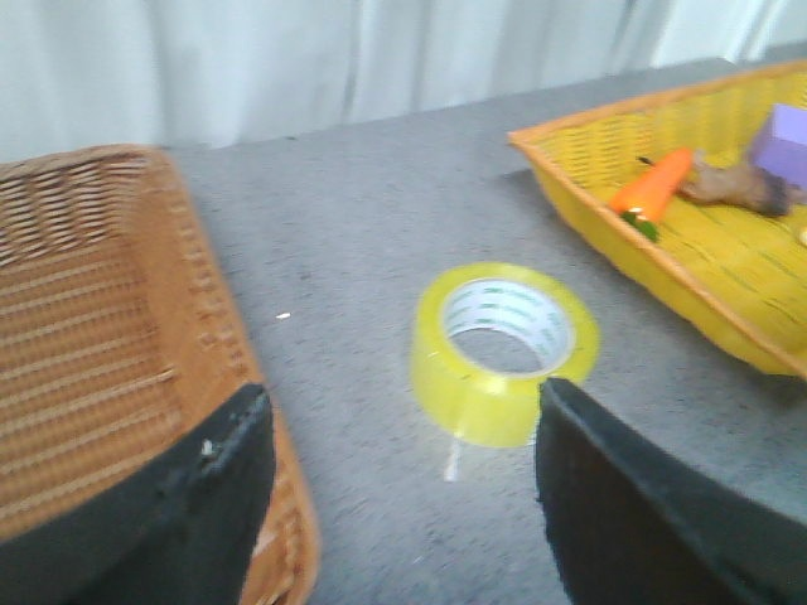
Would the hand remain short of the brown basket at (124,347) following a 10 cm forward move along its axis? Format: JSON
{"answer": true}
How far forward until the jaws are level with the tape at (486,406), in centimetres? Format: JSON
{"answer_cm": 20.0}
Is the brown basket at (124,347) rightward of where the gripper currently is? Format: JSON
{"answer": false}
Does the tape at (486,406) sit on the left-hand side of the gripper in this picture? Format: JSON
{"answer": false}
